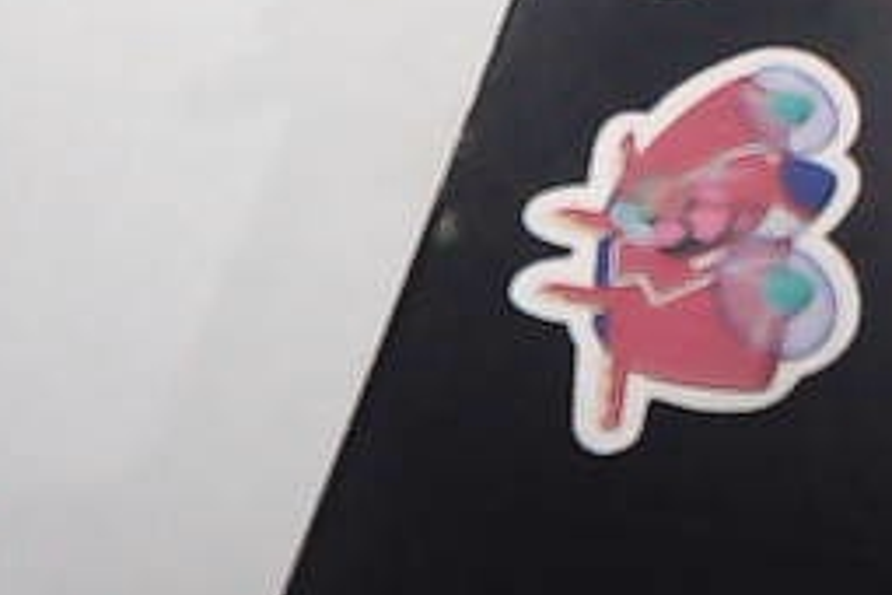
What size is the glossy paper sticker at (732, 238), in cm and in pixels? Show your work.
True span ≈ 3.5 cm
Endpoints: (558, 322), (858, 179)
Span in the image = √((858 - 558)² + (322 - 179)²) = 332 px
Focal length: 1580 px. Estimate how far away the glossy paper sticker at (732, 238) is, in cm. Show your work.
Distance from the camera = focal length × true span / span in the image = 1580 × 3.5 / 332 = 16.7 cm
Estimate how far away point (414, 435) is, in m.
0.144
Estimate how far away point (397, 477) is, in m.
0.141
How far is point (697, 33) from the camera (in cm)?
17.6
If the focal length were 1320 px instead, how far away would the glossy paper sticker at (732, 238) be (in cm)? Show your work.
Distance from the camera = focal length × true span / span in the image = 1320 × 3.5 / 332 = 13.9 cm
